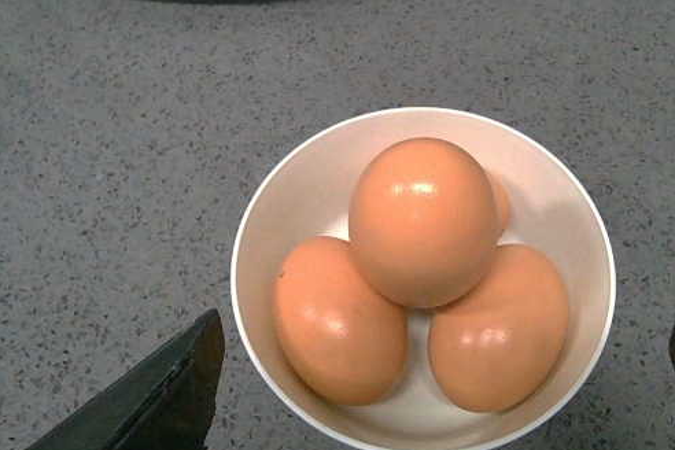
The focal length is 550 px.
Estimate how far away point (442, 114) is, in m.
0.194
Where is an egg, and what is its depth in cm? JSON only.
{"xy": [497, 339], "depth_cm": 15.6}
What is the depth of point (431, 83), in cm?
26.7
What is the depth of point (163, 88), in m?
0.270
